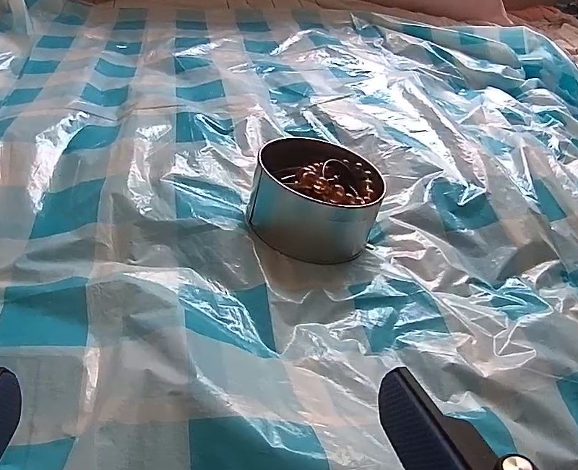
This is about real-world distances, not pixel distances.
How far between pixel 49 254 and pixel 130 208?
66 mm

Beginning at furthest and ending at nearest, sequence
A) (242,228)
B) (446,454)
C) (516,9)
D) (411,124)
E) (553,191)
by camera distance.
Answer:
(516,9) > (411,124) > (553,191) > (242,228) > (446,454)

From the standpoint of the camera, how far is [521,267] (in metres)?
0.34

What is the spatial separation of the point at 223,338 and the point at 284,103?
0.34 metres

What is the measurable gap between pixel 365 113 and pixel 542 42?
56.2cm

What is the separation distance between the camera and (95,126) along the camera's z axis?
1.297ft

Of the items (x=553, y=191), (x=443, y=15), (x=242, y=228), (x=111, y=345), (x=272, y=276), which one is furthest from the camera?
(x=443, y=15)

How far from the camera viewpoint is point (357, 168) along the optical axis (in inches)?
13.93

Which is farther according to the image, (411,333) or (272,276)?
(272,276)

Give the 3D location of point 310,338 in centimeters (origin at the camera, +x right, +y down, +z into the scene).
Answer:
(1.3, 5.9, 25.4)

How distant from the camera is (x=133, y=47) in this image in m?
0.63

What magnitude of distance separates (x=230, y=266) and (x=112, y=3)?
2.531 ft

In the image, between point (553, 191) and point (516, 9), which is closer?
point (553, 191)

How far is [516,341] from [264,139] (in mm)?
282

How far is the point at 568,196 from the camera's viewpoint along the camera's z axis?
1.330ft

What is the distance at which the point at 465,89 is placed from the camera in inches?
26.76

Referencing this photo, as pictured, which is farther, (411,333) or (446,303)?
(446,303)

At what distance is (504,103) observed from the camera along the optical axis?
0.63m

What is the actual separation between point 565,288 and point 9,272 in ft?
1.39

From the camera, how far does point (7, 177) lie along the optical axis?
0.31m

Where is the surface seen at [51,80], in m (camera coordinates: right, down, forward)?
(-0.289, -0.199, 0.477)

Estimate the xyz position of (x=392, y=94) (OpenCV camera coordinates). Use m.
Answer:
(0.136, -0.175, 0.534)

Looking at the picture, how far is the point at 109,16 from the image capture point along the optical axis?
2.387 ft
